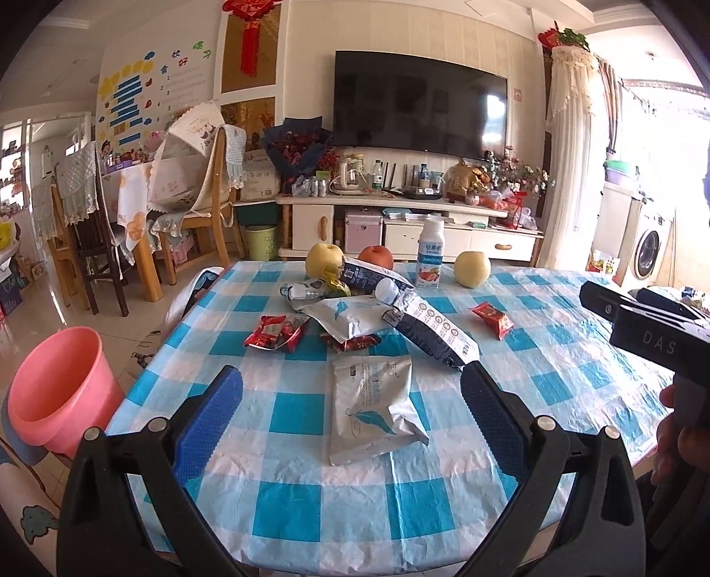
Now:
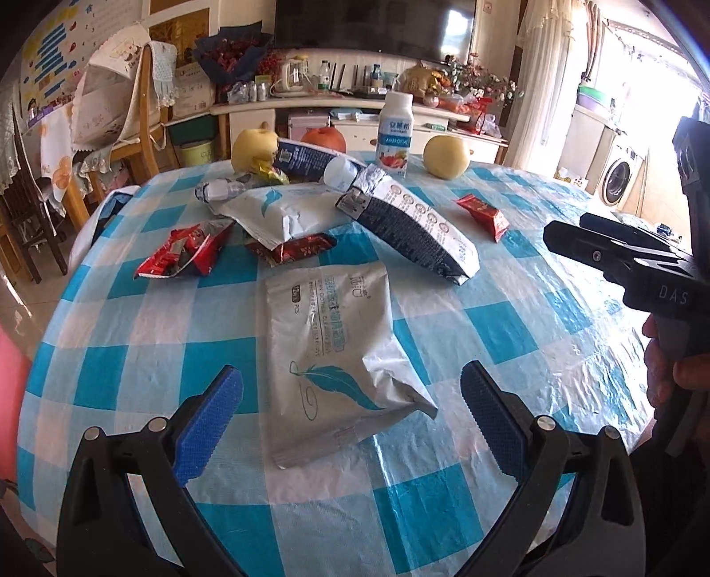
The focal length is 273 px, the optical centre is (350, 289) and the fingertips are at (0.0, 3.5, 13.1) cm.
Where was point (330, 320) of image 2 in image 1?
[372, 387]
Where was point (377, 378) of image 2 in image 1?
[395, 418]
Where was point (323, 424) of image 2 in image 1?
[361, 440]
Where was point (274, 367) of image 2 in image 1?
[336, 410]
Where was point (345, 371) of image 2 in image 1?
[378, 413]
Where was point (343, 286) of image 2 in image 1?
[382, 369]
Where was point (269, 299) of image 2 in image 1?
[335, 372]
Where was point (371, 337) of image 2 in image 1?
[395, 397]
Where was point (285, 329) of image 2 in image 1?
[344, 391]
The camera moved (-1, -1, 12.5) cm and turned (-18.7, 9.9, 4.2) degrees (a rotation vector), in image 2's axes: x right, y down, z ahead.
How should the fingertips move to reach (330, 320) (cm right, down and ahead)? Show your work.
Same point in image 1: (372, 387)
Lens distortion: too large to triangulate
Estimated depth ≈ 18.1 cm
Right of the camera = (x - centre x) × depth / focal length = (330 - 350) × 18.1 / 273 = -1.3 cm
Down from the camera = (y - centre y) × depth / focal length = (320 - 289) × 18.1 / 273 = 2.1 cm
Offset = (right, down, depth) - fingertips = (-1.3, 2.1, 18.1) - (0.0, 3.5, 13.1) = (-1.3, -1.4, 5.0) cm
If I closed now, would that point be between the fingertips? no
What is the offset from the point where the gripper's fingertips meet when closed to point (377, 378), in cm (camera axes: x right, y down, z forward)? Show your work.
Same point in image 1: (395, 418)
Lens distortion: too large to triangulate
Estimated depth ≈ 13.6 cm
Right of the camera ≈ 1.4 cm
Down from the camera ≈ 4.6 cm
Offset = (right, down, depth) - fingertips = (1.4, 4.6, 13.6) - (0.0, 3.5, 13.1) = (1.4, 1.1, 0.5) cm
If I closed now, would that point be between the fingertips? maybe
